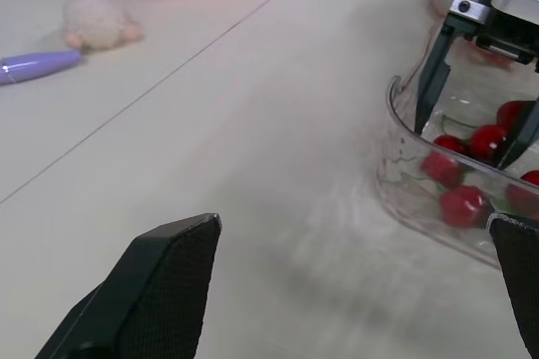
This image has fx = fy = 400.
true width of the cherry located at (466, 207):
2.8 centimetres
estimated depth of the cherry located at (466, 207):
22.2 centimetres
